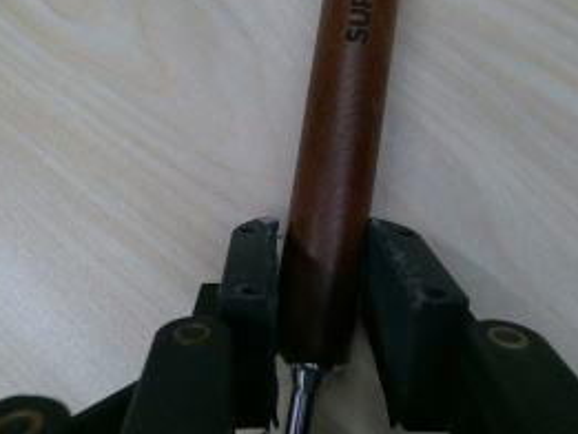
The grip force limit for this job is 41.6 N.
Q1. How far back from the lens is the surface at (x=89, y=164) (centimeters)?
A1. That's 12.0 cm.

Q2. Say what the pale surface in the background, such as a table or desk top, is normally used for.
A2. Putting things on or working at

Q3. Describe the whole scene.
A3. Two black gripper fingers are on either side of a brown wooden handle with dark lettering near the top of the view. A shiny, thin metal shaft extends from the handle's lower end. Behind them is a pale surface with a wood-grain pattern.

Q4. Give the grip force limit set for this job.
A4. 41.6 N

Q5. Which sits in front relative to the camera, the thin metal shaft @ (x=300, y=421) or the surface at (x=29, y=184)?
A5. The thin metal shaft @ (x=300, y=421) is nearer the lens.

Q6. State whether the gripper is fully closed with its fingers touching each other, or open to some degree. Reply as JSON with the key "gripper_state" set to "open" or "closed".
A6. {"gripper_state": "open"}

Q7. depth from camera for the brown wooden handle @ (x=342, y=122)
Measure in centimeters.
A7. Maybe 8.9 cm.

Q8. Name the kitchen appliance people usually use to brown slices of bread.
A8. A toaster

